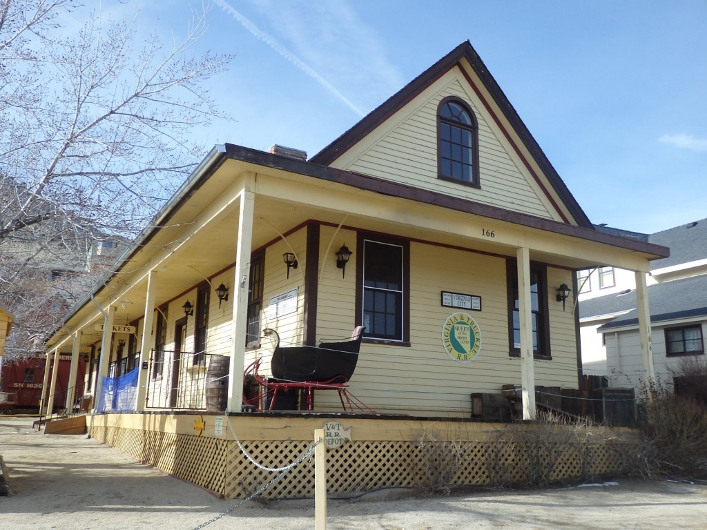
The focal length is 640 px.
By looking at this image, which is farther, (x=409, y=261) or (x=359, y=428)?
(x=409, y=261)

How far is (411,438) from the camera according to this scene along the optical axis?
25.9 feet

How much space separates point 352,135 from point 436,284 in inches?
114

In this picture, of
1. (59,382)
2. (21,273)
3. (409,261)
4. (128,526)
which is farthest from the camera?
(59,382)

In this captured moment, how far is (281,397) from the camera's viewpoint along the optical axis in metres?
9.02

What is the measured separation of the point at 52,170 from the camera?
9.27m

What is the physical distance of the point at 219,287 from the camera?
41.8 feet

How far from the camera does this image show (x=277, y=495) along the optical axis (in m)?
6.88

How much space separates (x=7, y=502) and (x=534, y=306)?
9.15m

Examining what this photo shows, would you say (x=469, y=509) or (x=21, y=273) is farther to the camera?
(x=21, y=273)

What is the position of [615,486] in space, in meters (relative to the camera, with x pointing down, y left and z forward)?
(2.95, -3.48, 8.53)

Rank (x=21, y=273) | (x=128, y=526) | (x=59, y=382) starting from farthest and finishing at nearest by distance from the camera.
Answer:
(x=59, y=382) > (x=21, y=273) > (x=128, y=526)

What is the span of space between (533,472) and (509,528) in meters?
2.71

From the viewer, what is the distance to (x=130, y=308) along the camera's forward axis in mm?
17438

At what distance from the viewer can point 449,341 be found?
1094 centimetres

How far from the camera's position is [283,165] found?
764 centimetres

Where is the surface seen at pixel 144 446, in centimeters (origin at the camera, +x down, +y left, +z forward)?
(291, 335, 1030)

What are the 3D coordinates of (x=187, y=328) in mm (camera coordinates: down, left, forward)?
(1471, 3867, 14969)

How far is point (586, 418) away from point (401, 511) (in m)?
4.26

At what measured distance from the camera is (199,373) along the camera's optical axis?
43.7 feet

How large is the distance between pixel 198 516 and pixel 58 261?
23.5ft

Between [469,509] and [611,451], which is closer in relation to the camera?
[469,509]

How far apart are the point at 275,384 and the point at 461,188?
5.40 metres
